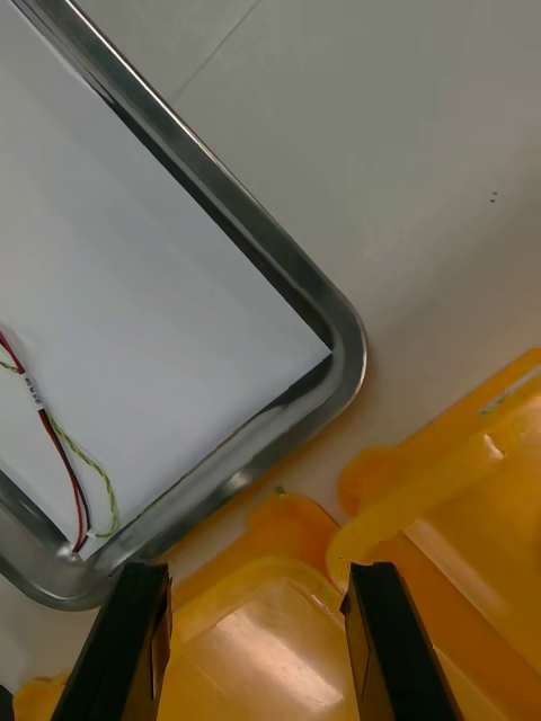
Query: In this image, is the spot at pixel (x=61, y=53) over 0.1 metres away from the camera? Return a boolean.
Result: True
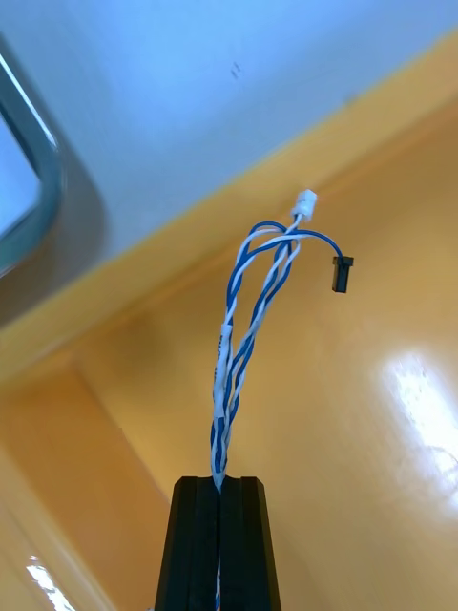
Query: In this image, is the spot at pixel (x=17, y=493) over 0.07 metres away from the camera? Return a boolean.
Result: True
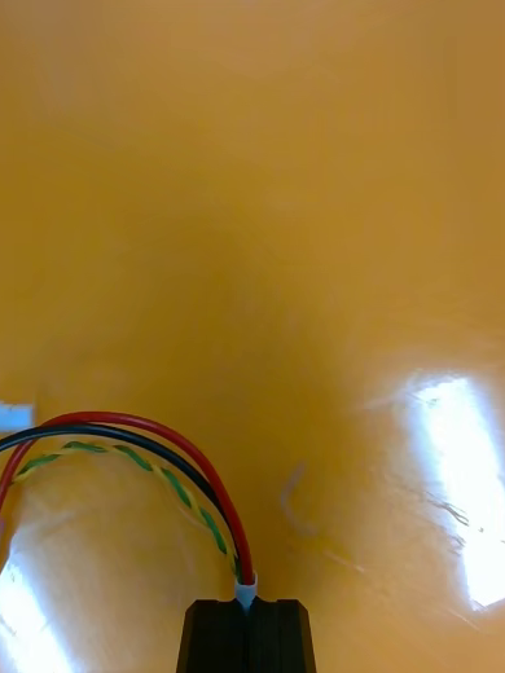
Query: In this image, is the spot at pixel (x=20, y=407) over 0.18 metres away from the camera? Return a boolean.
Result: False
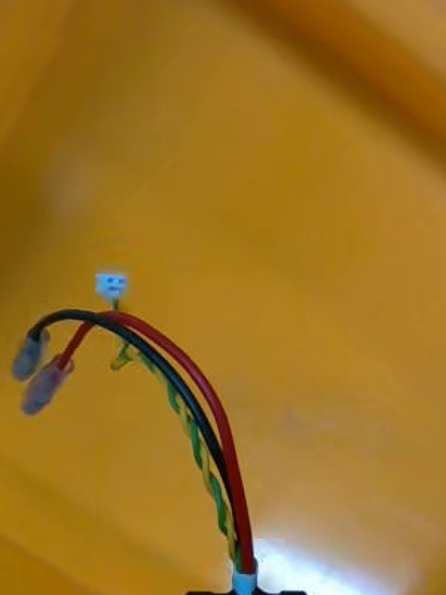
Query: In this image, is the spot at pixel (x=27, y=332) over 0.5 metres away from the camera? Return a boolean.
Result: False
